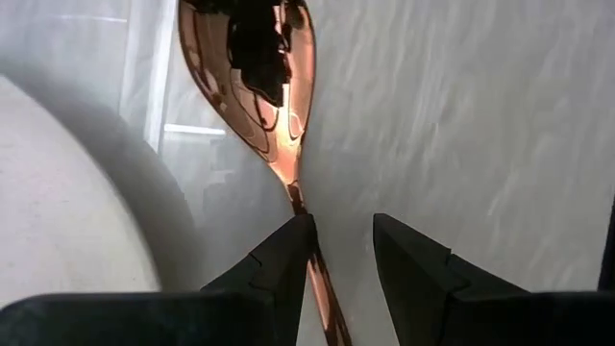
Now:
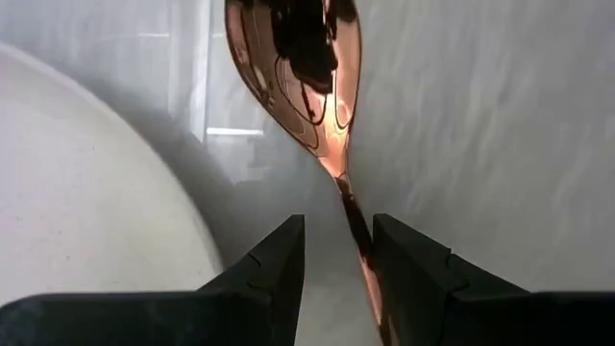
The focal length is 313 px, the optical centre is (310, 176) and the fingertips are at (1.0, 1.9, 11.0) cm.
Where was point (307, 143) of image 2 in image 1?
[258, 147]
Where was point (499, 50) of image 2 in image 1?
[447, 66]
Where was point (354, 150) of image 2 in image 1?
[305, 159]
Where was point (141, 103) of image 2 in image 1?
[82, 97]
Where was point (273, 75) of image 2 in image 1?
[226, 79]
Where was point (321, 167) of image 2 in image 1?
[271, 172]
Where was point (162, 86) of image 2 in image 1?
[108, 80]
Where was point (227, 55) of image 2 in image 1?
[179, 54]
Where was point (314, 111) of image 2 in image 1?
[266, 119]
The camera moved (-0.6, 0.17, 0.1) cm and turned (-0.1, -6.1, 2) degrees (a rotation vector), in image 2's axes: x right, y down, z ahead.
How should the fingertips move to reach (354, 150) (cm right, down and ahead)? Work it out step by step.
Same point in image 1: (305, 159)
Lens distortion: small
Corrected for the turn = (305, 159) rotated by (0.1, 6.1, -2) degrees = (338, 158)
Shift in x = 338 - 354 = -16 px
Pixels from centre = 338 - 310 = 28 px
Depth = (focal length * move right - pixels from centre * move ahead) / shift = (313 * (-0.6) - 28 * 0.1) / (-16) = (-187.8 - 2.8) / (-16) = -190.6 / (-16) = 11.9 cm
Right of the camera = (x - centre x) * depth / focal length = (354 - 310) * 11.9 / 313 = 1.7 cm
Down from the camera = (y - centre y) * depth / focal length = (150 - 176) * 11.9 / 313 = -1.0 cm
Offset = (right, down, depth) - fingertips = (1.7, -1.0, 11.9) - (1.0, 1.9, 11.0) = (0.7, -2.9, 0.9) cm
Would the fingertips close on that exact spot? no
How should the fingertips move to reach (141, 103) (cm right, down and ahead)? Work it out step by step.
Same point in image 1: (82, 97)
Lens distortion: small, but the parallax is too slight for a reliable depth
Depth ~ 10.5 cm
Right of the camera = (x - centre x) * depth / focal length = (141 - 310) * 10.5 / 313 = -5.7 cm
Down from the camera = (y - centre y) * depth / focal length = (103 - 176) * 10.5 / 313 = -2.4 cm
Offset = (right, down, depth) - fingertips = (-5.7, -2.4, 10.5) - (1.0, 1.9, 11.0) = (-6.7, -4.3, -0.5) cm
Would the fingertips close on that exact spot? no
